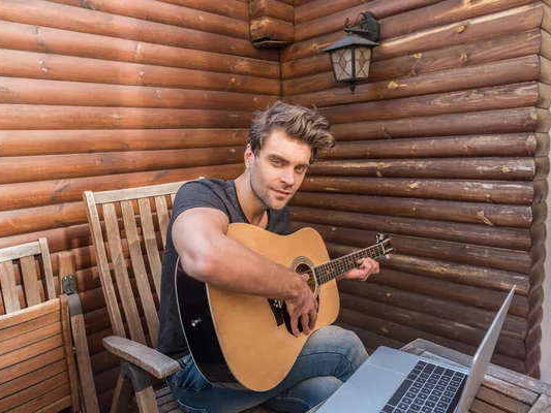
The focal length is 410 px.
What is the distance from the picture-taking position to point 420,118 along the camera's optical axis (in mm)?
2519

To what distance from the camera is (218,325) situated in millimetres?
1357

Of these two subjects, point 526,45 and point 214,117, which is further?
point 214,117

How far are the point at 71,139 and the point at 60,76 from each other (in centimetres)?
32

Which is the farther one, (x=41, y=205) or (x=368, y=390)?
(x=41, y=205)

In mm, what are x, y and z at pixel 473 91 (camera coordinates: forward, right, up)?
(2279, 1100, 639)

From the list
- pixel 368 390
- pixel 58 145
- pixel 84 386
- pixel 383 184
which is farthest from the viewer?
pixel 383 184

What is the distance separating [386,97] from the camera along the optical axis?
2.65 metres

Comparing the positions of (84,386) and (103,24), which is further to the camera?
(103,24)

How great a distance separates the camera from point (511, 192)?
7.19 ft

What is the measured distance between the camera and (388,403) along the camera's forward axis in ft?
3.79

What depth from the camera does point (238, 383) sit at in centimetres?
140

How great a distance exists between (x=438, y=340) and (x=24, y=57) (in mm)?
2794

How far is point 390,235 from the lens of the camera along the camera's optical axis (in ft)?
8.98

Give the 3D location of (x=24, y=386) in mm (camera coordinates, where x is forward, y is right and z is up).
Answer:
(1609, -990, -711)

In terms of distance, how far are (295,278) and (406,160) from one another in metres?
1.44

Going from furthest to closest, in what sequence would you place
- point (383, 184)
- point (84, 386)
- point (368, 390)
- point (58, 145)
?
point (383, 184) > point (58, 145) > point (84, 386) > point (368, 390)

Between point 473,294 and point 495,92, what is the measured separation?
1145 millimetres

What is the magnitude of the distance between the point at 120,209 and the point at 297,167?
1157 millimetres

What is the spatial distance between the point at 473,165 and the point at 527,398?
4.49 feet

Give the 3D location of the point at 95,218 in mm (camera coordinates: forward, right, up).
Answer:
(1947, -857, -57)

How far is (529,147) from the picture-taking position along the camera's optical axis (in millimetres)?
2106

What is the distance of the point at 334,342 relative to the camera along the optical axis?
1620 millimetres
